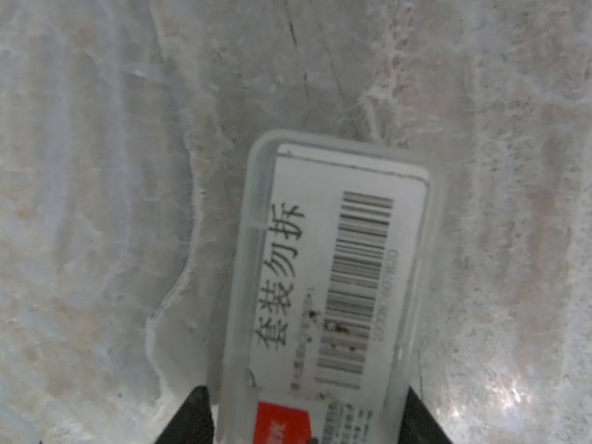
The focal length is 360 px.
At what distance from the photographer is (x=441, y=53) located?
87mm

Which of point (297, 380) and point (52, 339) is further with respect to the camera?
point (52, 339)

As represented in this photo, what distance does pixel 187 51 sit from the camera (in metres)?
0.090

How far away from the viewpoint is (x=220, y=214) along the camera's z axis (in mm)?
97

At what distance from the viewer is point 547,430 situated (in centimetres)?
10.3

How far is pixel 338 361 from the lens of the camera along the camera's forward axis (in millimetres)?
81

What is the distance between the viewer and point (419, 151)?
9.1 centimetres

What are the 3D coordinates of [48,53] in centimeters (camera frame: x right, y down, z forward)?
(-6.6, -4.2, 9.2)

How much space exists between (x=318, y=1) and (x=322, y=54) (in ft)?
0.038

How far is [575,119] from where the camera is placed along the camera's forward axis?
0.088 m

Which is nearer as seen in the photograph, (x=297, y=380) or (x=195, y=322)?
(x=297, y=380)

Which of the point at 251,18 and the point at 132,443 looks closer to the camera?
the point at 251,18

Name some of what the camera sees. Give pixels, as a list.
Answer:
- small clear compass set case (332, 272)

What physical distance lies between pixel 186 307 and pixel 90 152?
0.048 meters

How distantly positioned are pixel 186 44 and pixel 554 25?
9.0 centimetres

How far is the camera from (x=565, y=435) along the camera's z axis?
103mm

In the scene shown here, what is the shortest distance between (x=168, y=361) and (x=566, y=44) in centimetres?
12.9

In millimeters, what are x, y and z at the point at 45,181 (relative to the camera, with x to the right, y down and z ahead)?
(-69, -11, 98)
